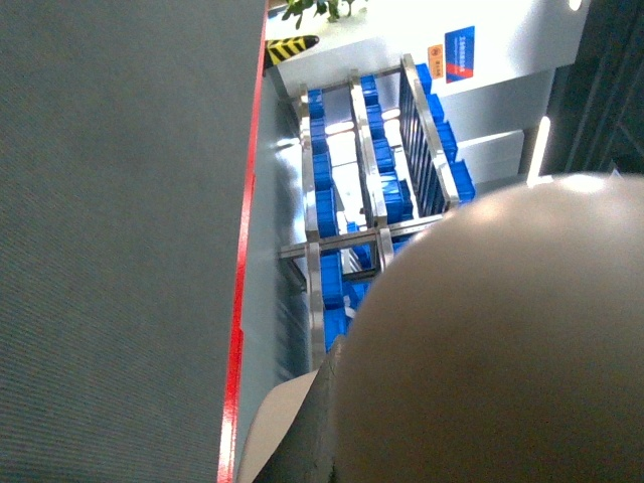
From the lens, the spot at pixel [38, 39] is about 10.0 inches away.
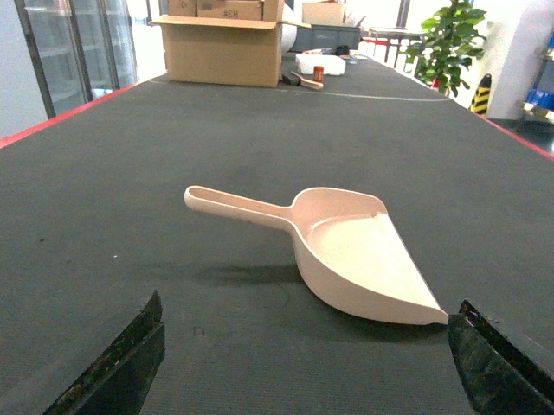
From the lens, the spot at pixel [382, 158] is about 30.9 inches away.
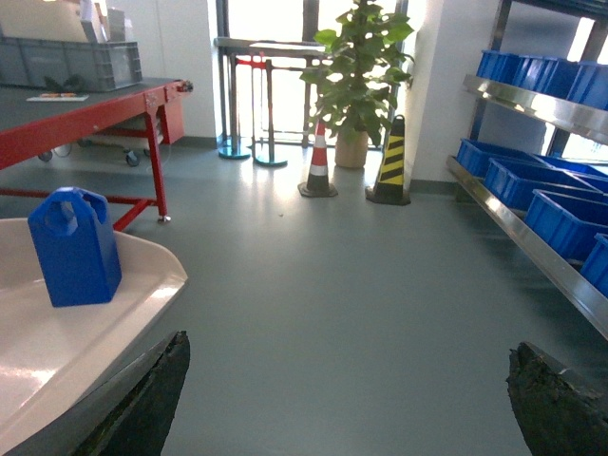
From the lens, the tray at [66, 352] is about 10.2 inches away.
